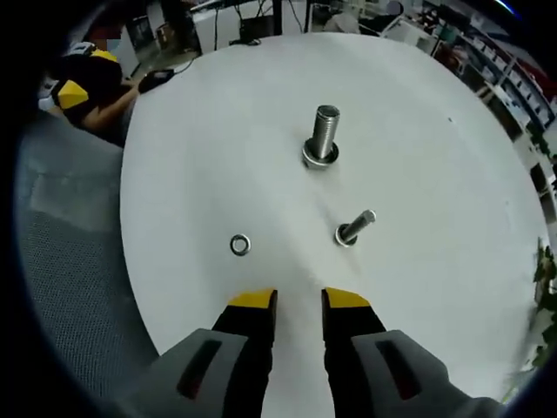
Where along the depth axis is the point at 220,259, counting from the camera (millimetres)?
About 149 millimetres.
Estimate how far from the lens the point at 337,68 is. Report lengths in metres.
I'd estimate 0.275 metres.
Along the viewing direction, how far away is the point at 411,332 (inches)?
4.8 inches or so.
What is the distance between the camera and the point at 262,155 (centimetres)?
Looks like 18.9 centimetres.
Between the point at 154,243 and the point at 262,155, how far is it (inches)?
I get 6.0 inches.
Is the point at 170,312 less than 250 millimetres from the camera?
yes
